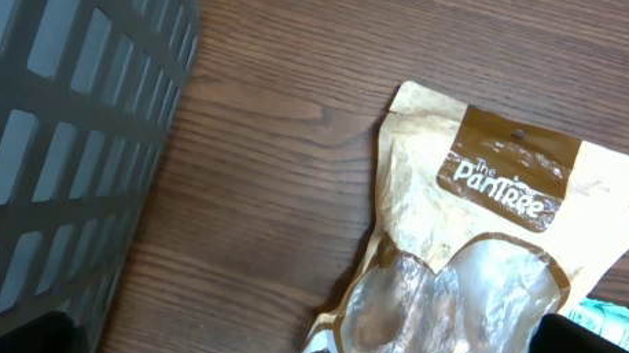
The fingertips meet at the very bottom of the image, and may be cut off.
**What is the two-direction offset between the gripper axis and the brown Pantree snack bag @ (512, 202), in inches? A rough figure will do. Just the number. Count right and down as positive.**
[5, 2]

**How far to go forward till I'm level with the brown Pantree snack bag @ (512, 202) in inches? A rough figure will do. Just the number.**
6

